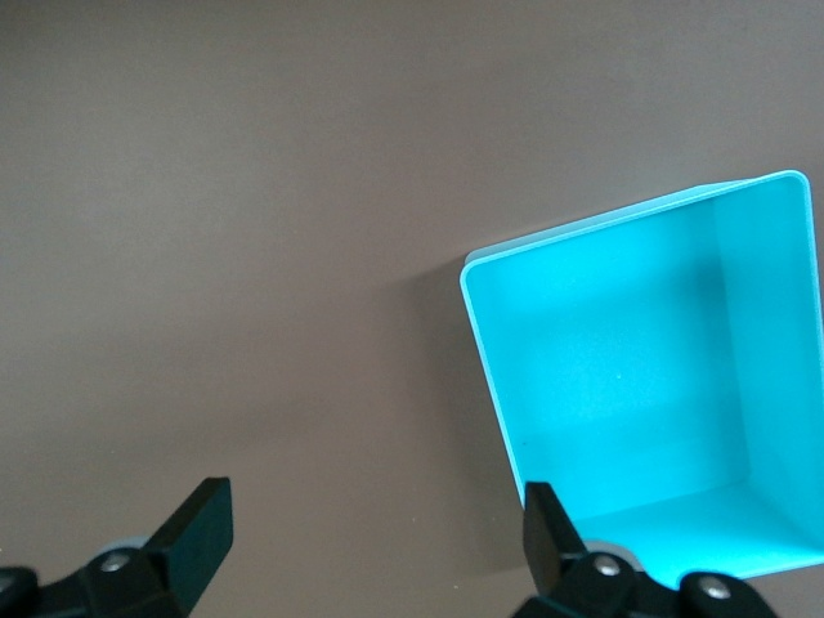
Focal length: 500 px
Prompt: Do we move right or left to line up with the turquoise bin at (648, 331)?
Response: Right.

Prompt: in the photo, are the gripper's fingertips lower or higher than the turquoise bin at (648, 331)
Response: Lower.

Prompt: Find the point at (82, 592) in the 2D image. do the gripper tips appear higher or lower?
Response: Higher.

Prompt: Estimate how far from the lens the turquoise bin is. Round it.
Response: 18 inches.

